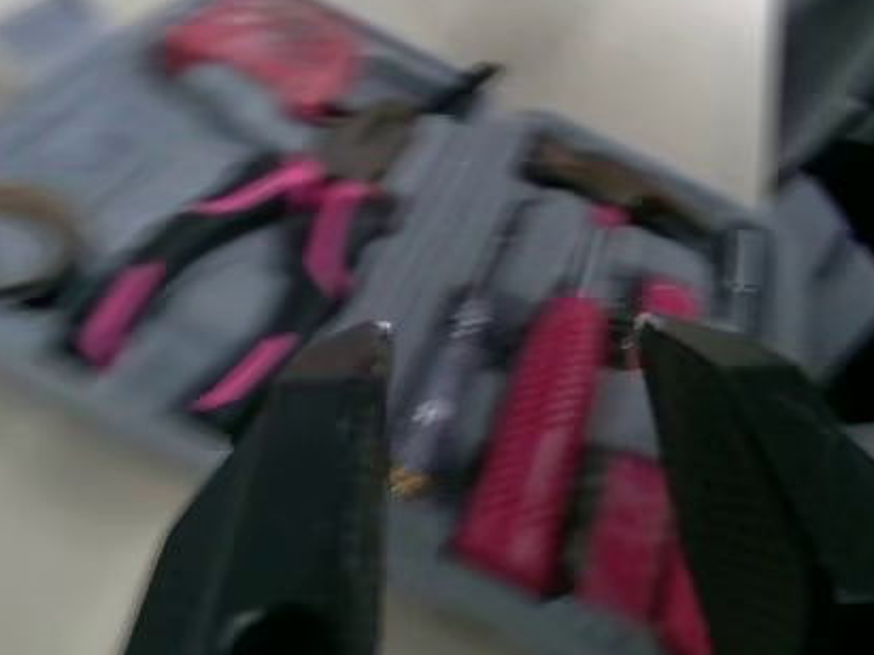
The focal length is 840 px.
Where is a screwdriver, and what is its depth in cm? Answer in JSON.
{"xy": [519, 498], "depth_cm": 20.0}
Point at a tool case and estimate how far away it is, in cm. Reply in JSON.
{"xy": [120, 141], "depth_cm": 24.4}
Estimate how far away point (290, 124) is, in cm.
27.5
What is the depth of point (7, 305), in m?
0.190
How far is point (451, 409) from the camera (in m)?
0.220
